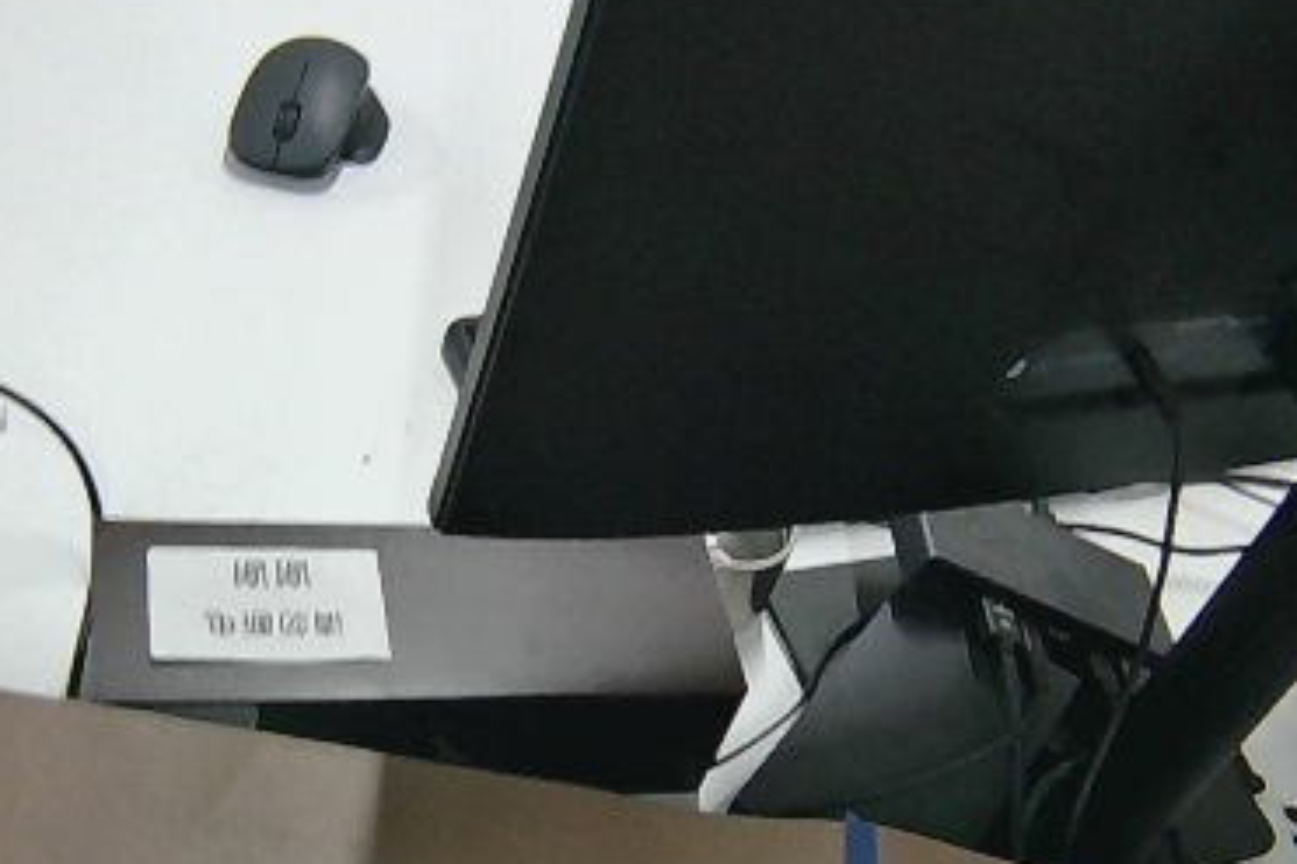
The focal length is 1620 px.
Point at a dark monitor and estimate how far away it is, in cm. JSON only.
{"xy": [963, 89], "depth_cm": 39.9}
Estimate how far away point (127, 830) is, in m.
0.450
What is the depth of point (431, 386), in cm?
74.1
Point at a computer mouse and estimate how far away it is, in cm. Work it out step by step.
Pixel: (309, 113)
Opposite edges: (242, 91), (384, 127)
Size in the image = sqrt((384 - 242)^2 + (127 - 91)^2) = 146 px
Physical size ≈ 7.2 cm
Depth = focal length * physical size / size in the image = 1620 * 7.2 / 146 = 79.9 cm
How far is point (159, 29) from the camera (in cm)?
86.6
